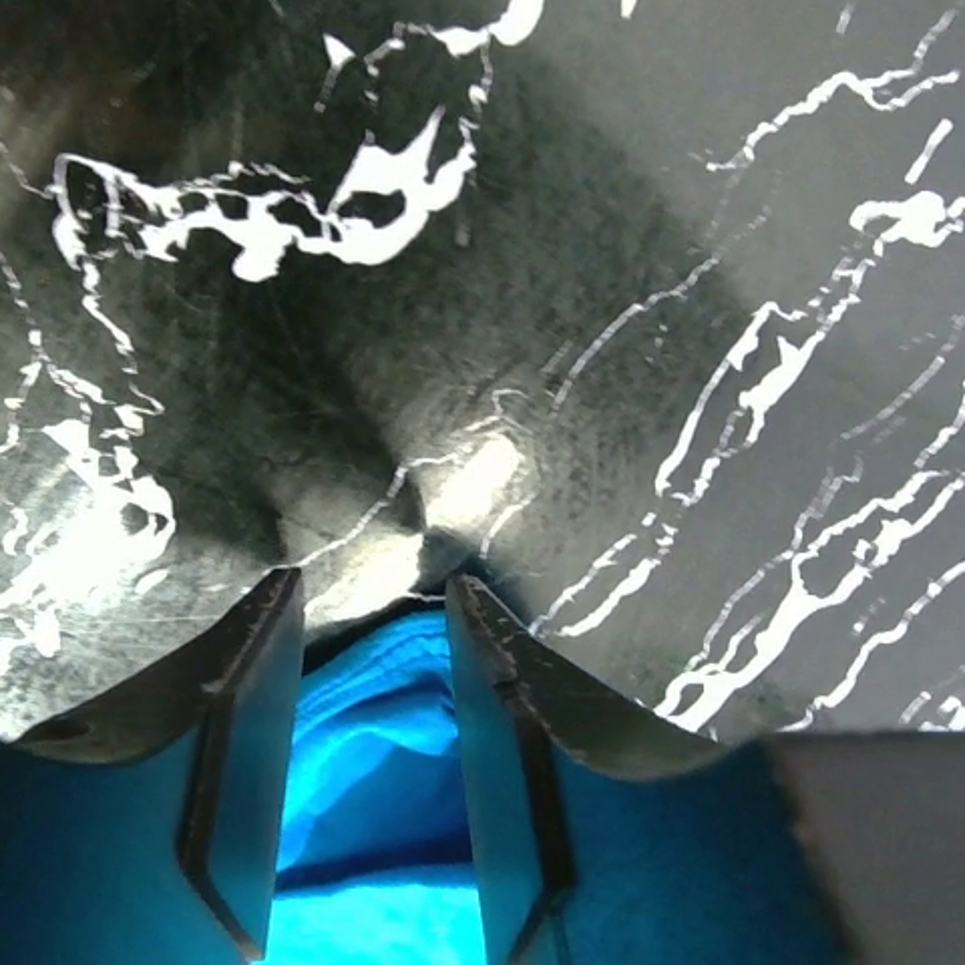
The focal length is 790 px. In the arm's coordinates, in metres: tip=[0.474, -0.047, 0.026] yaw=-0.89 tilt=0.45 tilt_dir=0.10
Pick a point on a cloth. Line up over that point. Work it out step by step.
Cloth: pixel (374, 845)
Going straight down, the gripper lands at: (360, 556)
Error right in the picture ≈ 0.001 m
Error up in the picture ≈ -0.074 m
Picture right, in the arm's axes = (cos(yaw), sin(yaw)) = (cos(-0.89), sin(-0.89)) = (0.629, -0.777)
Picture up, in the arm's axes = (-sin(yaw), cos(yaw)) = (0.777, 0.629)
Move = error right × picture right + error up × picture up = 0.001 × (0.629, -0.777) + (-0.074) × (0.777, 0.629) = (-0.057, -0.047) m
Goal = tip + move = (0.474, -0.047) + (-0.057, -0.047) = (0.417, -0.094) m
Length of the move = √((-0.057)² + (-0.047)²) = 0.074 m
Lined up before moving (within 0.02 m)? 0.074 ≥ 0.02, so no
